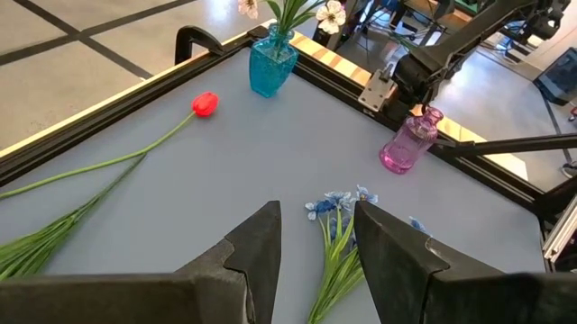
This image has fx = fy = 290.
**Question:** Q: how far are the fingertips from the blue vase? Roughly is fine. Write numbers in words.
**Answer:** forty-five centimetres

**Question:** Q: how far are the fingertips from the green stem at <27, 188>? Roughly is fine. Write numbers in words.
**Answer:** thirty-eight centimetres

